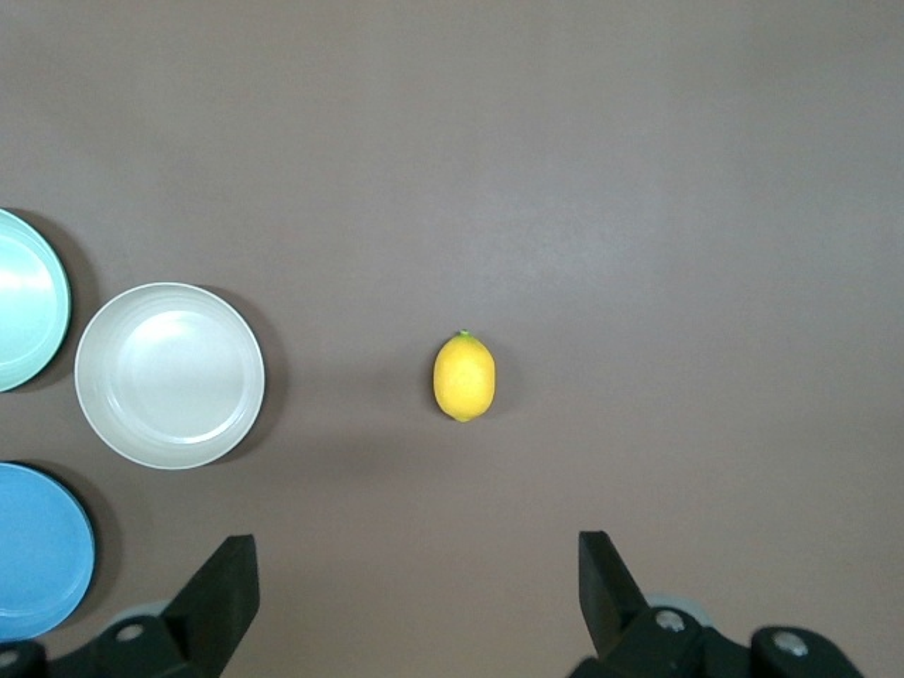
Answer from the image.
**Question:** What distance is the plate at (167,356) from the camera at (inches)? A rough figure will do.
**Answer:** 23 inches.

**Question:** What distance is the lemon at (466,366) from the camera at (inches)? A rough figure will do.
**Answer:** 21 inches.

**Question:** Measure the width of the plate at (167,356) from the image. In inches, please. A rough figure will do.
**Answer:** 8 inches.

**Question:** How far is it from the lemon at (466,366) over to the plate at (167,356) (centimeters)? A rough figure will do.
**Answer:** 32 centimeters.

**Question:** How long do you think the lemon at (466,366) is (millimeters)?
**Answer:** 92 millimeters.

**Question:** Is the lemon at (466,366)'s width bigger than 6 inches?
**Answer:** No.

